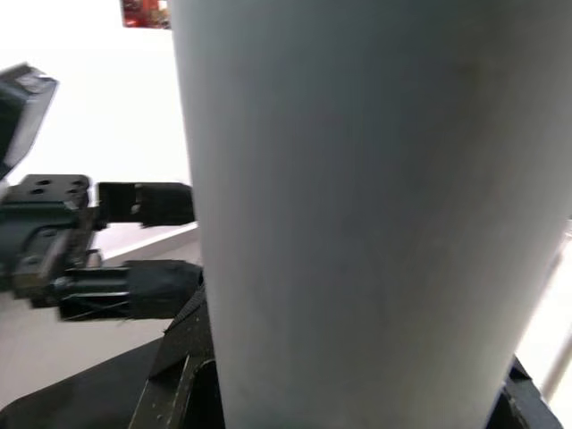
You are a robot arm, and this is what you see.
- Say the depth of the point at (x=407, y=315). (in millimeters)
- 48 millimeters
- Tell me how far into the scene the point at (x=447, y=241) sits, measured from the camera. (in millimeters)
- 44 millimeters
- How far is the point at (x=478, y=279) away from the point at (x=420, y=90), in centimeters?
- 2.5 centimeters
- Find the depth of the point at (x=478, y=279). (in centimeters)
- 4.7 centimeters
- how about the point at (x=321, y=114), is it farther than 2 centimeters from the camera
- yes
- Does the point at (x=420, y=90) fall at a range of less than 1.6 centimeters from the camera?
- no
